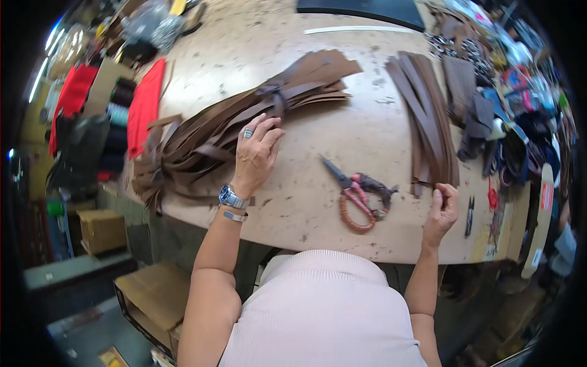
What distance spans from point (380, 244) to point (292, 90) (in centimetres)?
37.3

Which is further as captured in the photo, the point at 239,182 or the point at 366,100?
the point at 366,100

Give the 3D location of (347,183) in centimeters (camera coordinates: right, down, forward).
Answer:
(10.0, -0.5, 36.7)

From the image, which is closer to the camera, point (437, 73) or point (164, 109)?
point (437, 73)

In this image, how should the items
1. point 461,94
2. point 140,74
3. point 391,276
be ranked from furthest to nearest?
1. point 140,74
2. point 391,276
3. point 461,94

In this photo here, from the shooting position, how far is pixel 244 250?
1104mm

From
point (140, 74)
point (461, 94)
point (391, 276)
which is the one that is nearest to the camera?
point (461, 94)

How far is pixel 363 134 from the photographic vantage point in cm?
37.0

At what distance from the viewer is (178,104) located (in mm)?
437

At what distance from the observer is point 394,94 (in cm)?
35.5

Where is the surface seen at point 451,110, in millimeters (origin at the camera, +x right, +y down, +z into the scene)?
(363, -178, 301)

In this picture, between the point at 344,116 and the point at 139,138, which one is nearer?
the point at 344,116

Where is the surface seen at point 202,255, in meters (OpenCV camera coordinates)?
(-0.170, 0.125, 0.289)

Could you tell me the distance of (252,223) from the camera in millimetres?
406

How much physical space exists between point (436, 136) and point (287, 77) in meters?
0.336

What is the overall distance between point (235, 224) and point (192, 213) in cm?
19.3

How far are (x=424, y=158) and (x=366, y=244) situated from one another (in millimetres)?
225

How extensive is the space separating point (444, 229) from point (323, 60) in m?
0.420

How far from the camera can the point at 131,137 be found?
0.440 m

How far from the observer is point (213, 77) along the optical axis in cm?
41.6

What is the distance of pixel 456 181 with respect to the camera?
297 mm

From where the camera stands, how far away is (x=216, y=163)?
372 millimetres

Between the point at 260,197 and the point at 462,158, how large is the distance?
494mm
